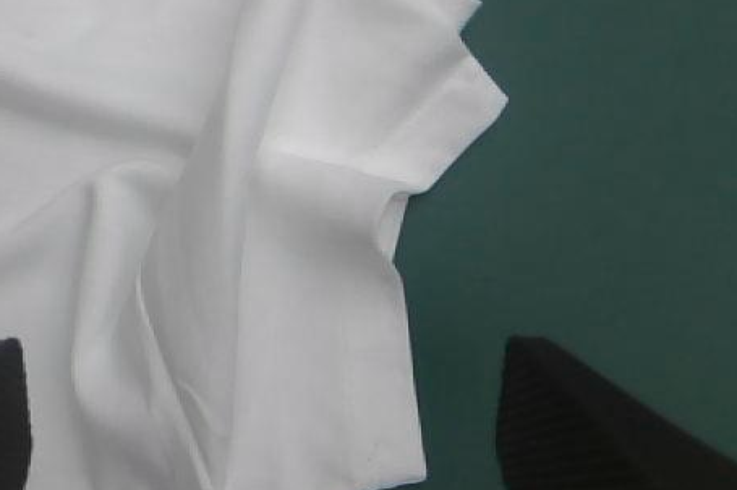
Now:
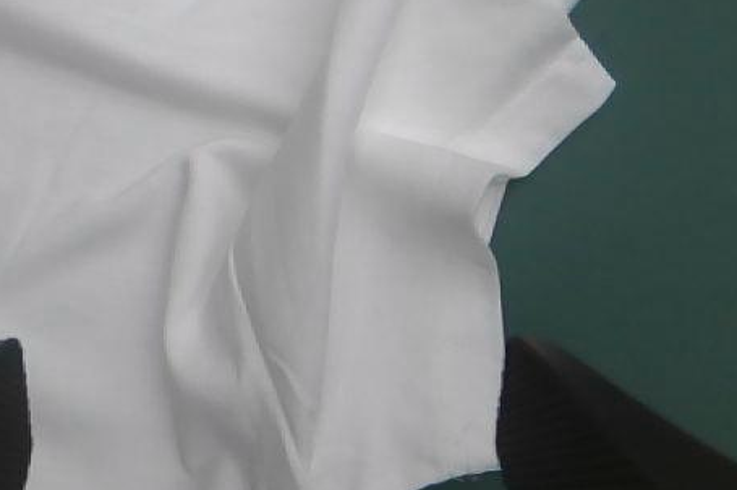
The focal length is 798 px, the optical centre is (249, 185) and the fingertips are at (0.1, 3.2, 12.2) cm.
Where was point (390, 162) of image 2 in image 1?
[293, 182]
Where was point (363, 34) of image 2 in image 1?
[262, 57]
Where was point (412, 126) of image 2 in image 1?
[314, 146]
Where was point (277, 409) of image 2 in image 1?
[189, 437]
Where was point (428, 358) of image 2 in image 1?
[338, 375]
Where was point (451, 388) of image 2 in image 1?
[361, 405]
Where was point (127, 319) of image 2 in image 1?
[33, 351]
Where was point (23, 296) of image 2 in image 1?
out of view
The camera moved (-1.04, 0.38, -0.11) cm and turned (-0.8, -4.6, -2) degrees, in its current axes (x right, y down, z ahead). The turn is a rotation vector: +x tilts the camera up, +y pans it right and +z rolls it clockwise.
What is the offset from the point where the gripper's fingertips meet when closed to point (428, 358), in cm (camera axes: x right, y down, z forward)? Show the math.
Match in image 1: (338, 375)
Lens distortion: small
Without the rotation = (338, 375) rotated by (0.8, 4.6, 2) degrees = (397, 370)
Disparity in x = 397 - 428 = -31 px
Pixels from centre = 397 - 249 = 148 px
Depth = (focal length * move right - pixels from centre * move ahead) / disparity = (798 * (-1.04) - 148 * (-0.11)) / (-31) = (-829.92 - (-16.28)) / (-31) = -813.64 / (-31) = 26.2 cm
Right of the camera = (x - centre x) * depth / focal length = (428 - 249) * 26.2 / 798 = 5.9 cm
Down from the camera = (y - centre y) * depth / focal length = (358 - 185) * 26.2 / 798 = 5.7 cm
Offset = (right, down, depth) - fingertips = (5.9, 5.7, 26.2) - (0.1, 3.2, 12.2) = (5.8, 2.5, 14.0) cm
Is that point where the fingertips would close? no
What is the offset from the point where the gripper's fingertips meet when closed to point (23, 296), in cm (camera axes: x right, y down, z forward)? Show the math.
Match in image 1: out of view, so can't triangulate
Depth ~ 29.5 cm
Right of the camera = (x - centre x) * depth / focal length = (23 - 249) * 29.5 / 798 = -8.4 cm
Down from the camera = (y - centre y) * depth / focal length = (296 - 185) * 29.5 / 798 = 4.1 cm
Offset = (right, down, depth) - fingertips = (-8.4, 4.1, 29.5) - (0.1, 3.2, 12.2) = (-8.5, 0.9, 17.3) cm
Is that point where the fingertips would close? no
